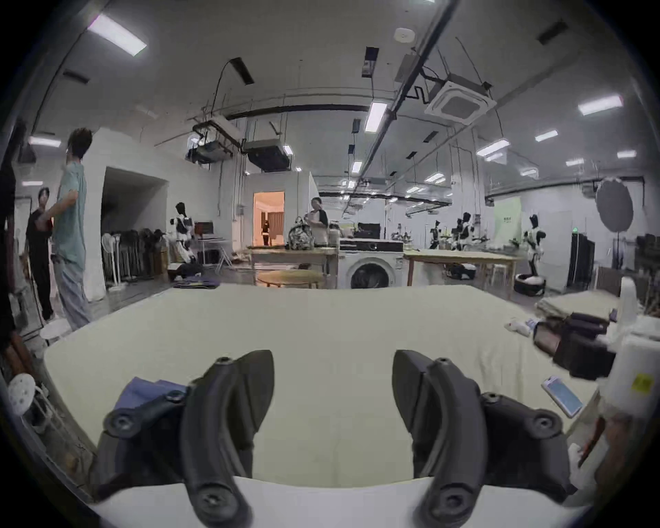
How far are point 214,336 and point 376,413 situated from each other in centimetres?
52.8

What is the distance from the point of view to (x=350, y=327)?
68.8cm

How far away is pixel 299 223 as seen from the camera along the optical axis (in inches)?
75.86

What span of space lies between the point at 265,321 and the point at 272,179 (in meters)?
6.653

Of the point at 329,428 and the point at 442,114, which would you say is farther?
the point at 442,114

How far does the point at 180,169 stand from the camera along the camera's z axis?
12.853 ft

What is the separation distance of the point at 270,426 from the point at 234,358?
24.5 cm

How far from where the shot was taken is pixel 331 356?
1.668 ft

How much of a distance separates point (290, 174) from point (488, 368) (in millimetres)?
7046

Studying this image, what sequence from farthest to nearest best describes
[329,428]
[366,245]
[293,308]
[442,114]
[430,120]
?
[430,120] → [442,114] → [366,245] → [293,308] → [329,428]

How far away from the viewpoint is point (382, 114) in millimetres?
3178

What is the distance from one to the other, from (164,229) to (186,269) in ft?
6.111

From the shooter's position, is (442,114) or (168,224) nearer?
(442,114)

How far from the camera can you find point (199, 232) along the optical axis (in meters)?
4.644

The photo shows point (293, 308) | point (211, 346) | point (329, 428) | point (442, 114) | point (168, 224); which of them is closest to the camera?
point (329, 428)

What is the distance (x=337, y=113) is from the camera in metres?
5.549

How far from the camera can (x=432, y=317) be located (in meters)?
0.745

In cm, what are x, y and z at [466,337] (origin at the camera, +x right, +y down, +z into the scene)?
(48.3, 25.7, 55.7)

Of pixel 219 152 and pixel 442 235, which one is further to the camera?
pixel 442 235

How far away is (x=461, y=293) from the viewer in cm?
106.4

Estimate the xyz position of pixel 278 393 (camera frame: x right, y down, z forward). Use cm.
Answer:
(-11.1, 27.7, 35.4)

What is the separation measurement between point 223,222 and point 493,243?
7.941 m

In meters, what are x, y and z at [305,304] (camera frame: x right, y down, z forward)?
(-0.119, 0.191, 0.918)
